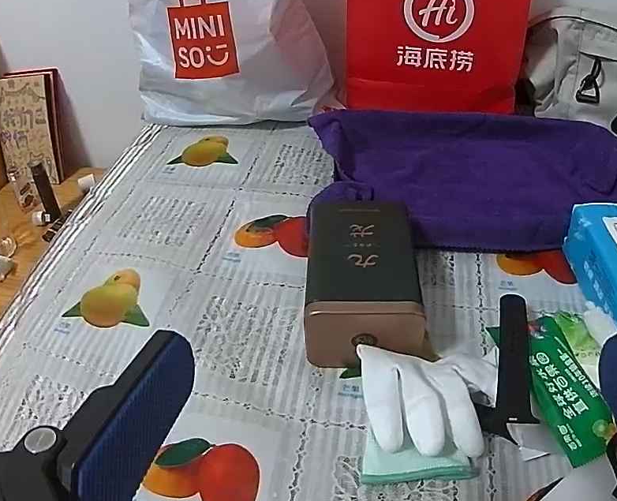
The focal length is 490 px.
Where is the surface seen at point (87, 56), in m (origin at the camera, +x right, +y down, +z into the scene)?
(-0.406, -0.324, 0.749)

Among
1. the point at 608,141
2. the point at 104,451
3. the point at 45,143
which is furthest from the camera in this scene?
the point at 45,143

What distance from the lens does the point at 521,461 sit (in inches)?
10.99

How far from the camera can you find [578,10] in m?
0.485

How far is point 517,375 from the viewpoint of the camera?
0.284m

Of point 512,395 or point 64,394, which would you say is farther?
point 64,394

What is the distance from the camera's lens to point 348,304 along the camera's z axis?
313 mm

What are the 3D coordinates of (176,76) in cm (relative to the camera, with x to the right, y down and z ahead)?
(-16.7, -20.4, 55.0)

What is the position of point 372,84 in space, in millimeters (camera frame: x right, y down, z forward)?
(80, -214, 598)

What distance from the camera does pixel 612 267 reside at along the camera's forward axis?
323mm

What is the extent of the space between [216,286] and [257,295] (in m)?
0.038

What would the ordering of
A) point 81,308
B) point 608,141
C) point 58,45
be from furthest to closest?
point 58,45, point 608,141, point 81,308

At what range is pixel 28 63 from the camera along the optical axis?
77.1cm

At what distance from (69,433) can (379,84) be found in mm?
590

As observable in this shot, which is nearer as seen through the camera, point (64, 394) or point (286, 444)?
point (286, 444)

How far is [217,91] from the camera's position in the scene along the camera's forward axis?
0.552 meters

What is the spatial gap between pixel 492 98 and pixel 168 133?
426 millimetres

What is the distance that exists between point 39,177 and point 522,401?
75.7 cm

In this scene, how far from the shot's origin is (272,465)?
29.0 centimetres

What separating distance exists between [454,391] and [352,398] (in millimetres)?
72

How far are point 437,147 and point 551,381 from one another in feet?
1.124

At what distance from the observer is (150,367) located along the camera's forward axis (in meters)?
0.098

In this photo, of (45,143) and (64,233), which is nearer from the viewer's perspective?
(64,233)
